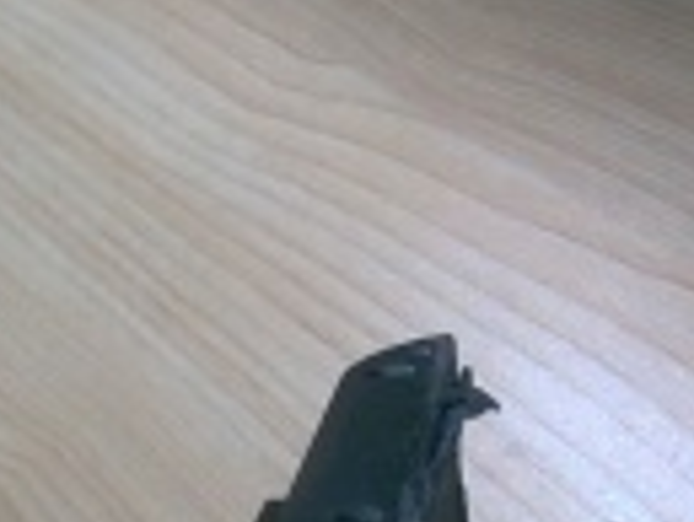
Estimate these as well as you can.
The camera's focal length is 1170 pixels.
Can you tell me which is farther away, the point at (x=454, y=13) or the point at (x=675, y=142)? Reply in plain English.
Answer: I think the point at (x=454, y=13).
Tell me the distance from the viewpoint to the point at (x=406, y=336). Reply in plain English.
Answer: Maybe 23.0 cm.
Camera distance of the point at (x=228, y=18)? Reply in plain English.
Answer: Around 32.0 cm.
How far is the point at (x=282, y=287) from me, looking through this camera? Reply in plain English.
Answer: Its depth is about 25.2 cm.
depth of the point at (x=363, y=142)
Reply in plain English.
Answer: 27.0 cm from the camera.
